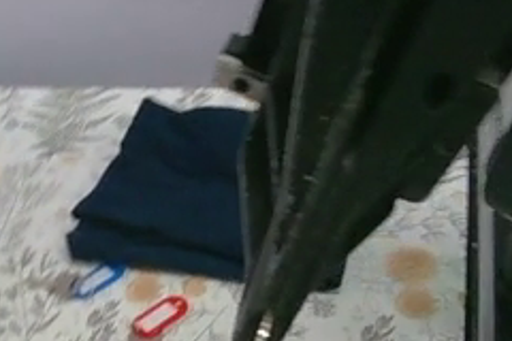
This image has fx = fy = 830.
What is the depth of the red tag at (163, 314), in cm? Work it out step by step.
True size ≈ 4.4 cm
Edge pixels: (137, 335), (182, 299)
Size in the image = sqrt((182 - 137)^2 + (335 - 299)^2) = 58 px
Depth = focal length * true size / size in the image = 830 * 4.4 / 58 = 63.0 cm
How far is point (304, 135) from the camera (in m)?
0.204
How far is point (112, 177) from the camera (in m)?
0.707
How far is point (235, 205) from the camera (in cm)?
66.8
